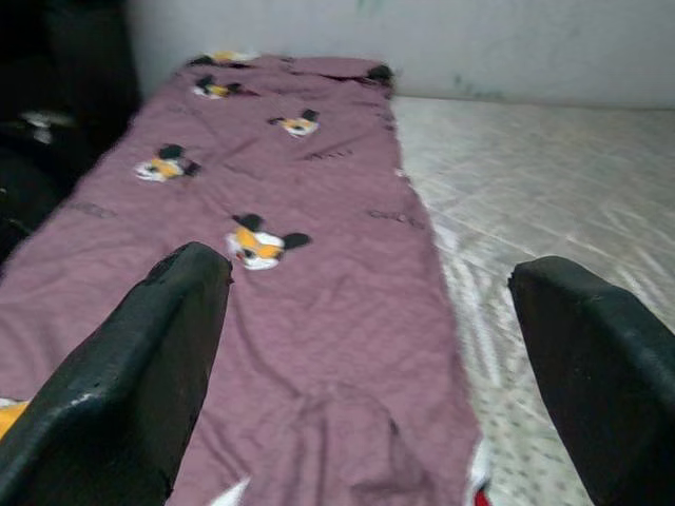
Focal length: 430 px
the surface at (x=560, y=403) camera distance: 8.2 cm
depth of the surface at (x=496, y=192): 89.3 cm
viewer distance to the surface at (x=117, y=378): 5.6 cm
